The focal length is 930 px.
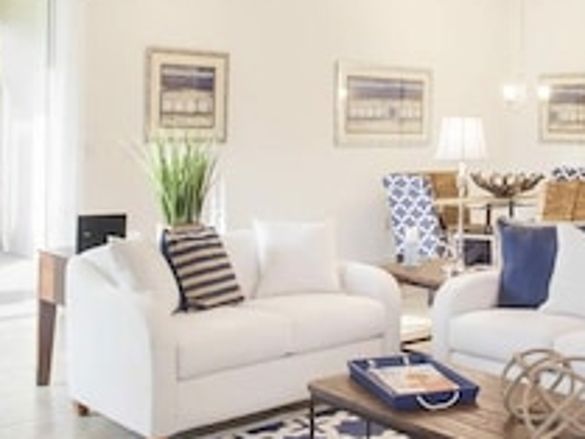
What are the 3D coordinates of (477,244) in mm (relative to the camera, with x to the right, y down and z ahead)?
(1443, 194, 7085)

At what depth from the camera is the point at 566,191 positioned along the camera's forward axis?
7784 millimetres

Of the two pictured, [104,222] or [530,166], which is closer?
[104,222]

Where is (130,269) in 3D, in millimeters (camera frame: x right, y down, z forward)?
(-686, 217, 4103)

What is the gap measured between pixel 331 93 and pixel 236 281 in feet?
12.7

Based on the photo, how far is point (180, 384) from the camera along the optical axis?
3.88 meters

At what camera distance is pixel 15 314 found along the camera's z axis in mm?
6782

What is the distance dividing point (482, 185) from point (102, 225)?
3.37 metres

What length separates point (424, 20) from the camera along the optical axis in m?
8.62

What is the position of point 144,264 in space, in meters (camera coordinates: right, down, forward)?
(-0.63, 0.19, 4.14)

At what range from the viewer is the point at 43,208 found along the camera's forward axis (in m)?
6.76

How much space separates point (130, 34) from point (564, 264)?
3.86 meters

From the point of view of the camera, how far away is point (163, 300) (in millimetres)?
4092

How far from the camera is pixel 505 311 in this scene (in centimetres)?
433

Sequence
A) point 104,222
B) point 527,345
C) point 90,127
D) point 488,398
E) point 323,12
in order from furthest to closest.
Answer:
point 323,12, point 90,127, point 104,222, point 527,345, point 488,398

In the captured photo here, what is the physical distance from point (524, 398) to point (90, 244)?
322cm

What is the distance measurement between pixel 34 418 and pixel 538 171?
5.96m

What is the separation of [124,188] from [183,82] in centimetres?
94

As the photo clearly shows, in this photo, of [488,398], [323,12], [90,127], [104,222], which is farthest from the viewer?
[323,12]

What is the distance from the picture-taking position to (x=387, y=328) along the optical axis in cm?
463

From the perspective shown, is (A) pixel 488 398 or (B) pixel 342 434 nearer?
(A) pixel 488 398

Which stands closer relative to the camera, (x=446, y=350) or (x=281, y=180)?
(x=446, y=350)

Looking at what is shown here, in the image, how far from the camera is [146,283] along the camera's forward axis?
13.4ft
